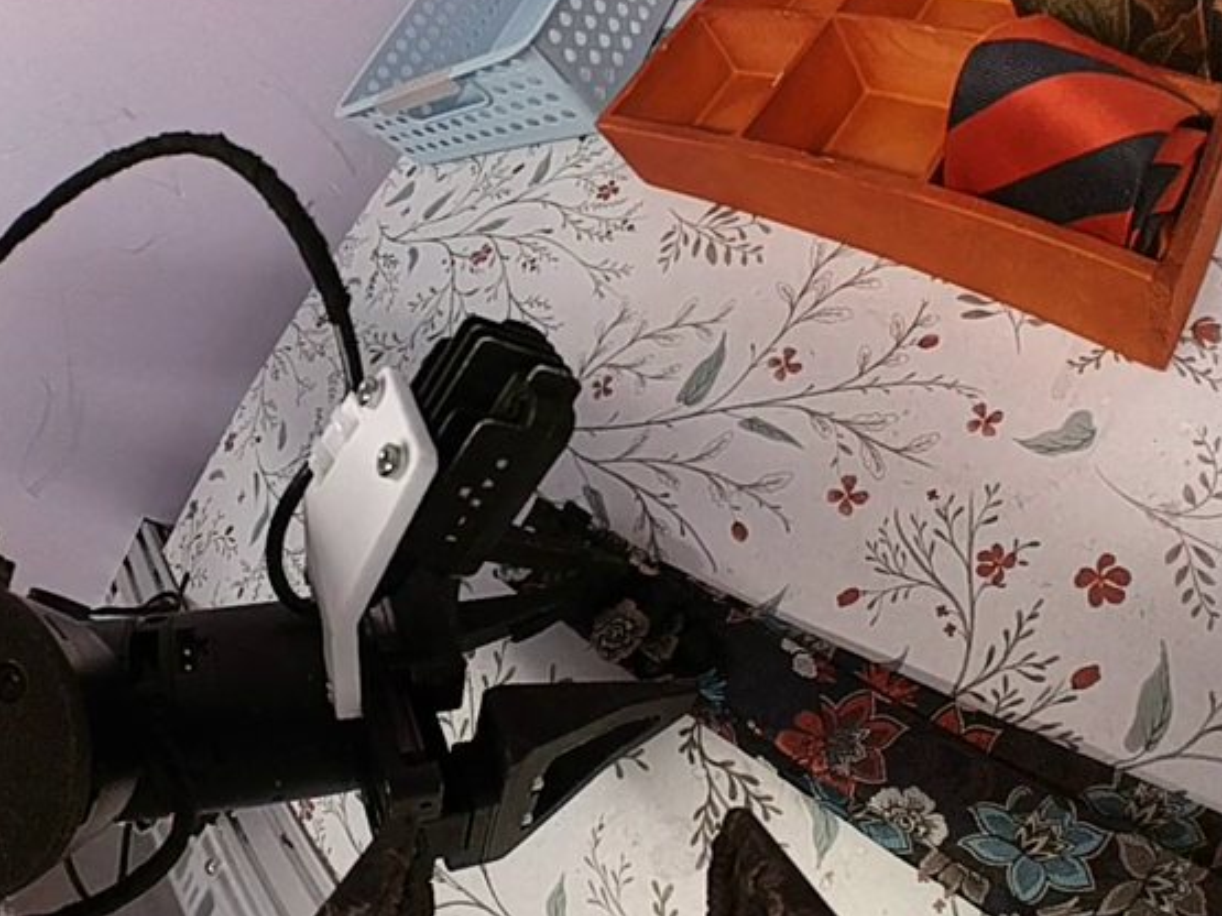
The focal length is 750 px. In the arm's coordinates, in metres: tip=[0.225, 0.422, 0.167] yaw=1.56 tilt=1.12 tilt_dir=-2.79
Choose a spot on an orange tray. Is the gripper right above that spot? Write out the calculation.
Orange tray: pixel (791, 106)
Going straight down, the gripper lands at: (859, 833)
Gap right in the image ≈ 0.046 m, after correcting for the viewing angle (in raw pixels, the point is left of the landing spot)
Gap up in the image ≈ 0.270 m
Image right, in the arm's axes = (cos(yaw), sin(yaw)) = (cos(1.56), sin(1.56)) = (0.011, 1.000)
Image up, in the arm's axes = (-sin(yaw), cos(yaw)) = (-1.000, 0.011)
Move = gap right × image right + gap up × image up = 0.046 × (0.011, 1.000) + 0.270 × (-1.000, 0.011) = (-0.269, 0.049) m
New position = tip + move = (0.225, 0.422) + (-0.269, 0.049) = (-0.044, 0.471) m
Distance to move = √((-0.269)² + 0.049²) = 0.273 m
Lined up (within 0.02 m)? 0.273 ≥ 0.02, so no
